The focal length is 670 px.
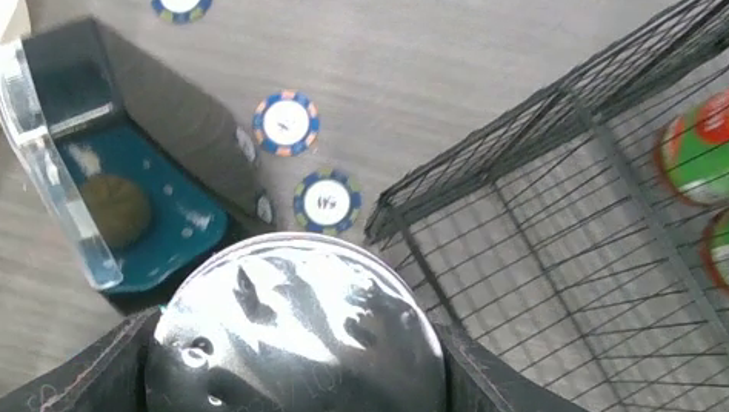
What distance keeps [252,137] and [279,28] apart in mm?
75

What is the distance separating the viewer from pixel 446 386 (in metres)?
0.123

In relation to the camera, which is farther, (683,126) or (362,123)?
(362,123)

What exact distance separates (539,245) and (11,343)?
0.316 meters

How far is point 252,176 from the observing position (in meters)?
0.345

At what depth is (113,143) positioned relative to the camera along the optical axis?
210 mm

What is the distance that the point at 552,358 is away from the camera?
1.281ft

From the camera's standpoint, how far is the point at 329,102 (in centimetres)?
41.9

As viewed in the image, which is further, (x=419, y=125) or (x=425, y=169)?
(x=419, y=125)

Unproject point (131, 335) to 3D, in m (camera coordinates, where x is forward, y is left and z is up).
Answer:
(0.122, 0.044, -0.025)

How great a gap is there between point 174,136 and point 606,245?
0.900 feet

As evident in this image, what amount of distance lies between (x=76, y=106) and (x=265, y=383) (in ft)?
0.416

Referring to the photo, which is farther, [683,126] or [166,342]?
[683,126]

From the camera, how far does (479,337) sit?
39.0 cm

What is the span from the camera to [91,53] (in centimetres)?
20.4

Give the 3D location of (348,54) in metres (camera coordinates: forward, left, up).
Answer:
(0.428, 0.011, 0.095)

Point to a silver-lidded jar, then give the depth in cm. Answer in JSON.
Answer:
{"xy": [297, 406], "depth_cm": 11.5}

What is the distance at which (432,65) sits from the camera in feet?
1.415
